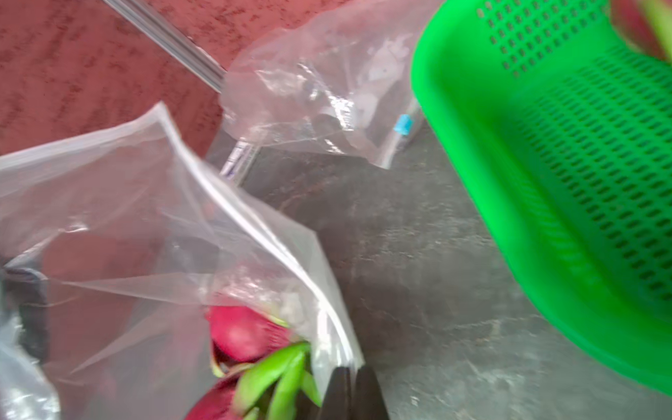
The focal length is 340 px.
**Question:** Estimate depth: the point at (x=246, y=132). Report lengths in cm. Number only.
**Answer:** 41.5

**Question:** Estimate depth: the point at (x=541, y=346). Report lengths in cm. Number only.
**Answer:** 21.0

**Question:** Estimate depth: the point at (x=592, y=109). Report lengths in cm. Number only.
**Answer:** 23.8

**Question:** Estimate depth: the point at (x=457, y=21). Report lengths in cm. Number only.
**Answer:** 24.7

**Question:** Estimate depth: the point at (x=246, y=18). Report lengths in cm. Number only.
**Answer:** 59.8

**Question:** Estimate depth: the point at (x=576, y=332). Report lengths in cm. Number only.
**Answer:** 12.3

